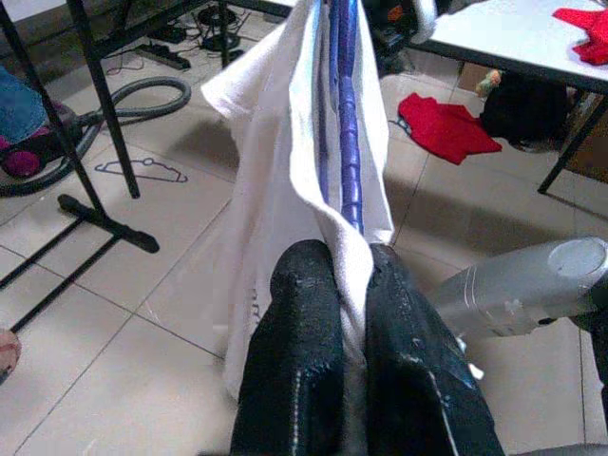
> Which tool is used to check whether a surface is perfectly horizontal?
A spirit level.
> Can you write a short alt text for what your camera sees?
Black gripper fingers hold a white cloth on a blue hanger above a tiled floor, with red fabric in the background.
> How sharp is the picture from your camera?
Somewhat soft and grainy.
> Please report the distance between the lens and the point seen at (347, 142). Report lengths in millimetres. Answer in JSON.
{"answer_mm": 119}
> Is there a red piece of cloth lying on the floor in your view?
Yes, there is.
> Say which is more distant from the camera: the spot at pixel (129, 226) or the spot at pixel (488, 29). Answer in JSON.
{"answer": "spot at pixel (129, 226)"}
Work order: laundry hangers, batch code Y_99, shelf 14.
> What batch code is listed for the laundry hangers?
Y_99
